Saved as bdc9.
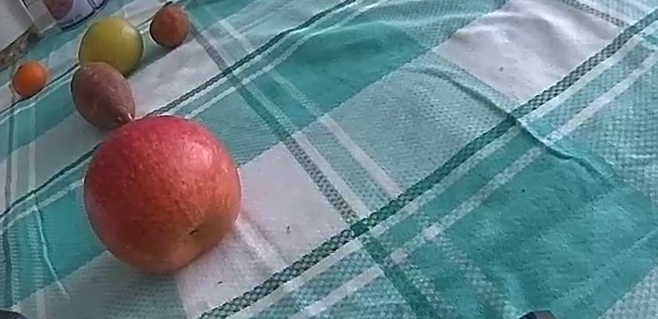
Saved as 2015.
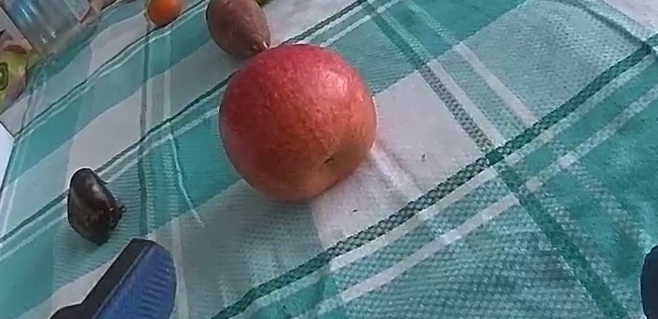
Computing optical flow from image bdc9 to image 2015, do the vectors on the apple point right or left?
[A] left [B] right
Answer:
[B] right
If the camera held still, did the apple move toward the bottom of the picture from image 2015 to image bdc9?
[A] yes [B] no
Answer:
[A] yes
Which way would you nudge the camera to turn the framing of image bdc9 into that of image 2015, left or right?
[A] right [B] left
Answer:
[B] left
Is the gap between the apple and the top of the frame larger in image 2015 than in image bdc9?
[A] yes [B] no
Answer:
[B] no
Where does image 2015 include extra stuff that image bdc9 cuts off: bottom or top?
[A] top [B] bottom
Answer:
[B] bottom
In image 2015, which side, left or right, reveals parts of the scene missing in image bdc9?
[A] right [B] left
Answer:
[B] left
